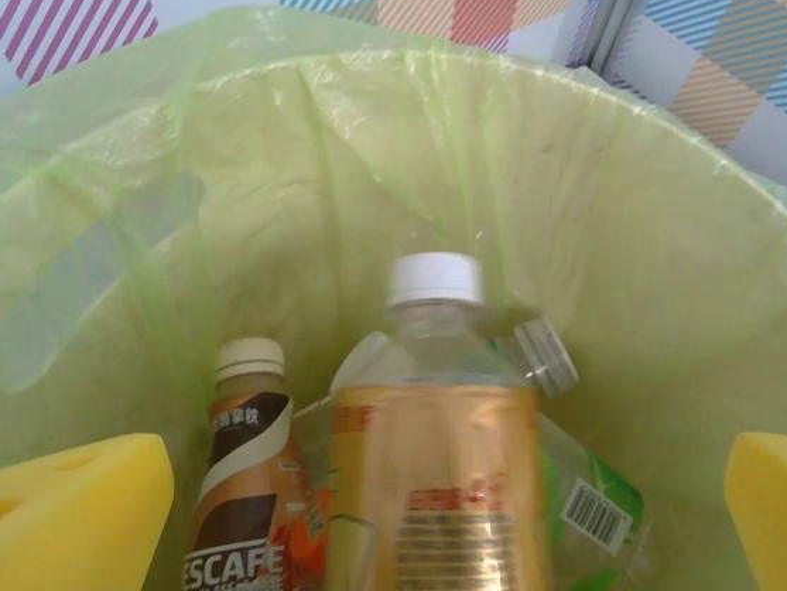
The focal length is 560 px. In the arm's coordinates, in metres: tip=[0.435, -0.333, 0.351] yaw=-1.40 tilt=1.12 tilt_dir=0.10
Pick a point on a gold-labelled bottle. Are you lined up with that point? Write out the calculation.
Gold-labelled bottle: pixel (438, 464)
Spot straight below the gripper: (414, 540)
Offset right in the picture: about 0.005 m
Offset up in the picture: about 0.018 m
Picture right, in the arm's axes = (cos(yaw), sin(yaw)) = (cos(-1.40), sin(-1.40)) = (0.170, -0.985)
Picture up, in the arm's axes = (-sin(yaw), cos(yaw)) = (0.985, 0.170)
Move = offset right * picture right + offset up * picture up = 0.005 * (0.170, -0.985) + 0.018 * (0.985, 0.170) = (0.019, -0.002) m
Target = tip + move = (0.435, -0.333) + (0.019, -0.002) = (0.454, -0.335) m
Length of the move = sqrt(0.019^2 + (-0.002)^2) = 0.019 m
Lined up (within 0.02 m)? 0.019 < 0.02, so yes
